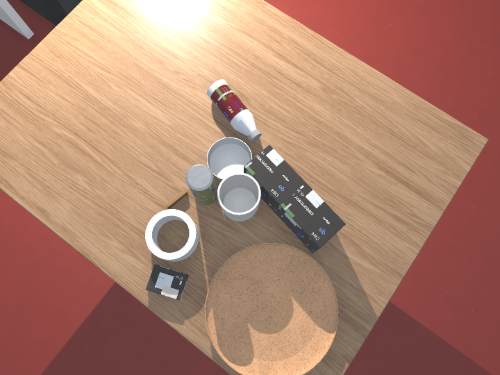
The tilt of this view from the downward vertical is 15°.
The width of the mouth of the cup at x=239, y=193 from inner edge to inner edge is 3.1 in.
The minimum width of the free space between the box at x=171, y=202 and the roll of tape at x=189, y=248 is 0.5 in.
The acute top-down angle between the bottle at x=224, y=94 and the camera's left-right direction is 53°.
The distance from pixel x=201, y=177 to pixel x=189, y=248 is 6.1 in.
